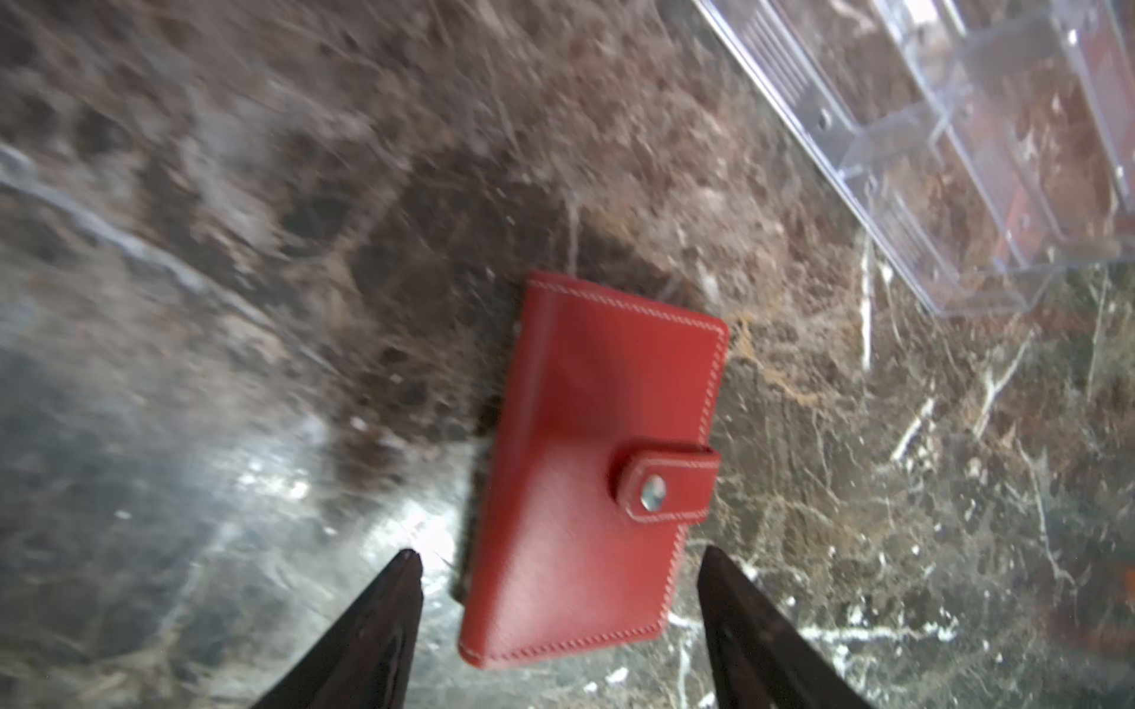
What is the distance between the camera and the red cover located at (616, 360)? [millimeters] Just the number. 113
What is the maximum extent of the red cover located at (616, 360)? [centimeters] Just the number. 10.3
